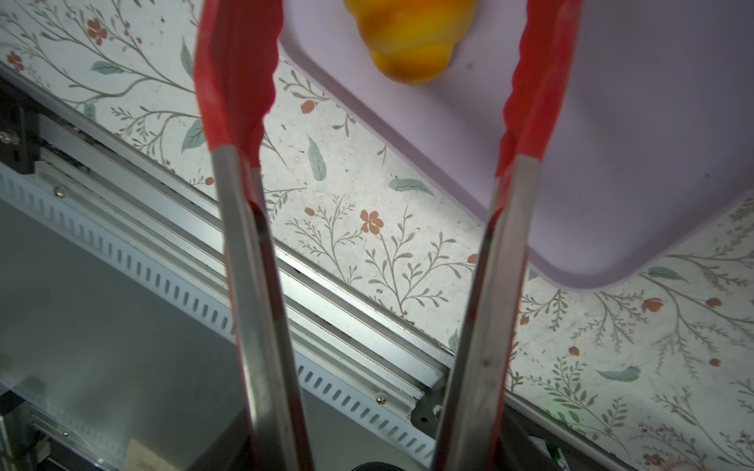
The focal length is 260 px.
<question>What left/right and up/down correction puts the tray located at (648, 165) dead ahead of the jaws? No need to be exact. Answer in a sentence.</question>
<answer>Adjust 156 mm right and 51 mm up.</answer>
<question>How far is the yellow loaf from where the fingertips are? No need to be exact. Tell me briefly.</question>
<answer>About 136 mm straight-line.</answer>
<question>With 200 mm more along my pointing direction, would I still be short of the tray? Write 1 for yes and 0 for no.</question>
<answer>0</answer>
